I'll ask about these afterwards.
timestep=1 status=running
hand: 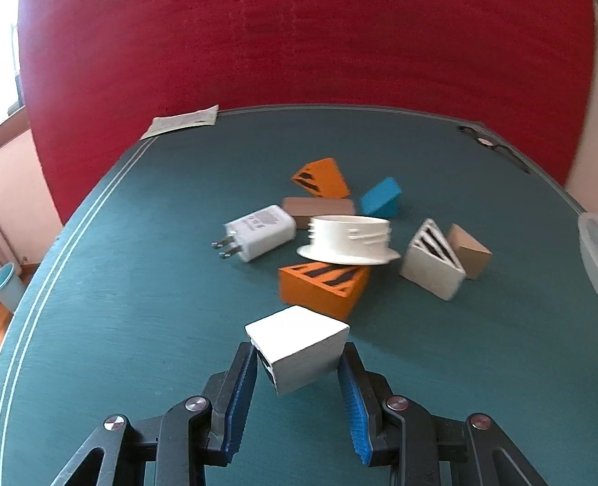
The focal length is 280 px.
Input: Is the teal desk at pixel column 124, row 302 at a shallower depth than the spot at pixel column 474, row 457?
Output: nope
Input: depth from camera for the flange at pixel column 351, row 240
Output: ~16.0 cm
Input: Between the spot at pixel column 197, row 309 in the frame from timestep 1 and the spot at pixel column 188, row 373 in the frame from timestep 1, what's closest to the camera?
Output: the spot at pixel column 188, row 373 in the frame from timestep 1
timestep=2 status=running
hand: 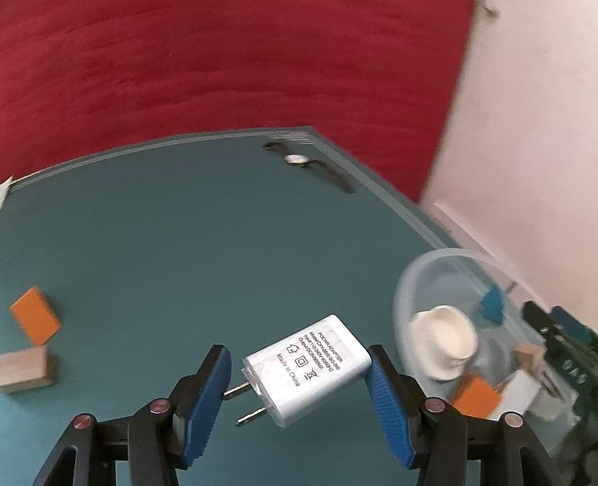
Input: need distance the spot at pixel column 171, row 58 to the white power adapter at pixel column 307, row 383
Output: ~53.8 cm
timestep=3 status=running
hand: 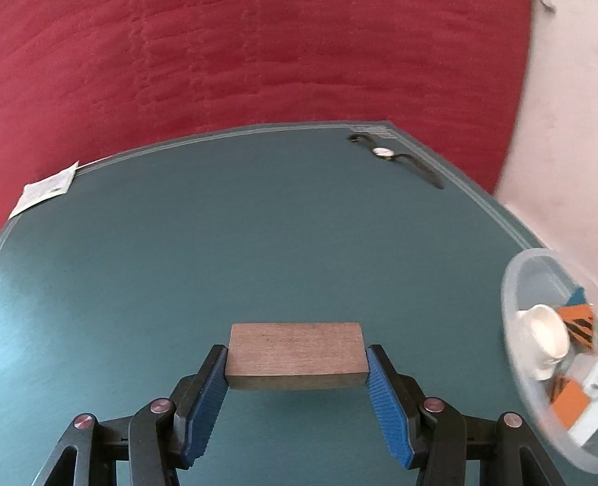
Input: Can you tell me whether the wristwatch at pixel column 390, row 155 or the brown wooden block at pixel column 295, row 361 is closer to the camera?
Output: the brown wooden block
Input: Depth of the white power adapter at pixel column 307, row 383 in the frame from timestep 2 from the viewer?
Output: ~9.2 cm
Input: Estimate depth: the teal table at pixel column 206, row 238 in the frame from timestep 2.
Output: ~26.9 cm
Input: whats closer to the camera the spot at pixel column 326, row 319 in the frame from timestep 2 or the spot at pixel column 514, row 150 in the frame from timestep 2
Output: the spot at pixel column 326, row 319 in the frame from timestep 2
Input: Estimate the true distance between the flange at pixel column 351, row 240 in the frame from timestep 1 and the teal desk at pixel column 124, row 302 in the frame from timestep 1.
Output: ~16.4 cm
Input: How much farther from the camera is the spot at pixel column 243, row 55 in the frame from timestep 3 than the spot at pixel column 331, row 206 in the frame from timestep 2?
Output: 7.1 cm
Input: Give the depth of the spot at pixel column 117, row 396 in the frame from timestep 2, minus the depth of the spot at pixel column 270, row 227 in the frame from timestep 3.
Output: -12.6 cm
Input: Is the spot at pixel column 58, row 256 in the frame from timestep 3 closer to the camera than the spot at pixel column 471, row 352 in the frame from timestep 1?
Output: nope
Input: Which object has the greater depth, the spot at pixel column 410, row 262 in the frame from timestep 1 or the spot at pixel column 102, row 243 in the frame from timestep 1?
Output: the spot at pixel column 102, row 243 in the frame from timestep 1
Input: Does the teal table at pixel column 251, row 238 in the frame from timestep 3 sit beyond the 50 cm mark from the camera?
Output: nope
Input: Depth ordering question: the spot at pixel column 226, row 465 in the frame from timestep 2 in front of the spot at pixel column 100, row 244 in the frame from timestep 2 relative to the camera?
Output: yep
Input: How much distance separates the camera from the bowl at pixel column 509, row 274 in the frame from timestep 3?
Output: ~17.8 cm
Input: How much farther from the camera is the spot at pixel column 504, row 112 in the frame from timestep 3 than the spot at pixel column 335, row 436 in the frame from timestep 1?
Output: 49.4 cm
